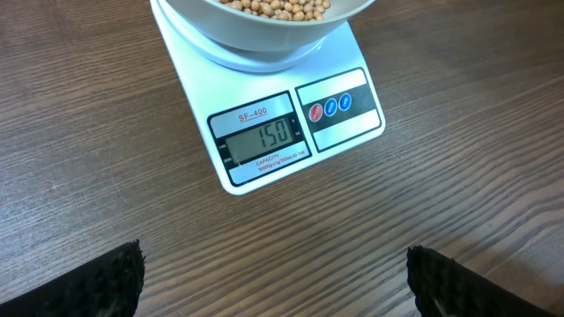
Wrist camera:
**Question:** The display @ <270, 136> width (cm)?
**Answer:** 2.0 centimetres wide.

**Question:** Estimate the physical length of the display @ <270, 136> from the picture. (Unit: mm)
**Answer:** I'd say 50 millimetres.

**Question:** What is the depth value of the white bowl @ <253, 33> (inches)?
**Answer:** Estimated at 6.0 inches.

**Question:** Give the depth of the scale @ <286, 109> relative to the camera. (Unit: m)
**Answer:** Looks like 0.224 metres.

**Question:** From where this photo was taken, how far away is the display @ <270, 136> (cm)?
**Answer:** Depth: 21.9 centimetres.

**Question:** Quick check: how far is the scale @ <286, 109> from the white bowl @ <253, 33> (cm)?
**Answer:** I get 7.8 centimetres.

